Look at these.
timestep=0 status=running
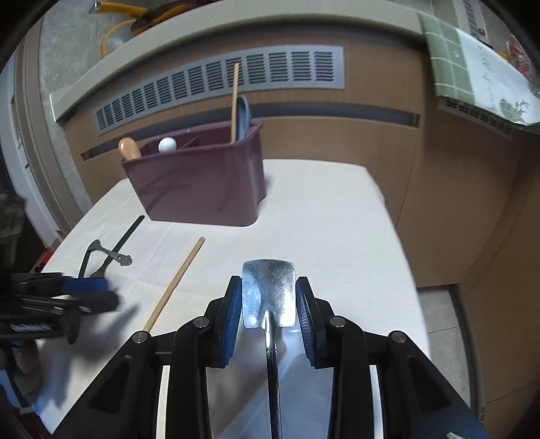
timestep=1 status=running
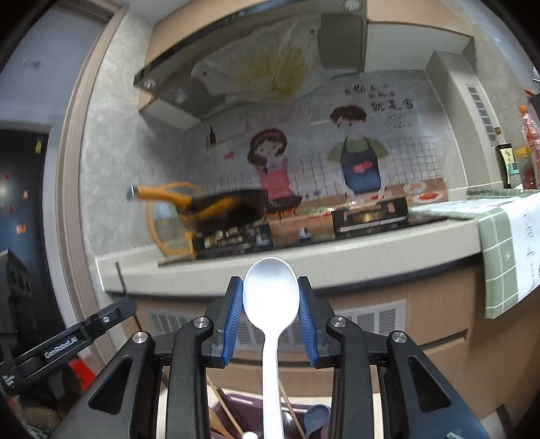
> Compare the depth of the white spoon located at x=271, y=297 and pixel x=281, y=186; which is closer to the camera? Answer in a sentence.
The white spoon located at x=271, y=297 is closer.
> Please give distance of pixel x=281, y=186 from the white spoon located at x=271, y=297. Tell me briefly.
Around 81.4 centimeters.
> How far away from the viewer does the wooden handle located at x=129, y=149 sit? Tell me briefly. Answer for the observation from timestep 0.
Depth: 22.8 centimeters.
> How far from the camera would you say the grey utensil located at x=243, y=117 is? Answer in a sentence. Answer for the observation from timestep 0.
I'd estimate 22.1 centimeters.
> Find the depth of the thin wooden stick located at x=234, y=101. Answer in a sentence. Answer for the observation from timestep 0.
It's 20.7 centimeters away.
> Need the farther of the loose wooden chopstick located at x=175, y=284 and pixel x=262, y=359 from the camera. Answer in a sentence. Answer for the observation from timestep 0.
I'd go with the loose wooden chopstick located at x=175, y=284.
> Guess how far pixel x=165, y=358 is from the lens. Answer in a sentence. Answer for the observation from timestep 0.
I'd say 6.5 centimeters.
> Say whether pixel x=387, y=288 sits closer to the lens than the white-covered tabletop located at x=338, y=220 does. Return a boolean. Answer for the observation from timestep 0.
True
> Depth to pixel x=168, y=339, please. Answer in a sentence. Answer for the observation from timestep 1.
Its depth is about 7.1 centimeters.
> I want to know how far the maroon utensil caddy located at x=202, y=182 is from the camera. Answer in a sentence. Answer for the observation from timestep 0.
I'd estimate 21.5 centimeters.
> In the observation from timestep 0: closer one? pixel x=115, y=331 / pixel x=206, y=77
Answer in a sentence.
Pixel x=115, y=331 is nearer.
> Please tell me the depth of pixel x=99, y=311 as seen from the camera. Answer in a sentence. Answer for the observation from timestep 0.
Its depth is about 12.1 centimeters.
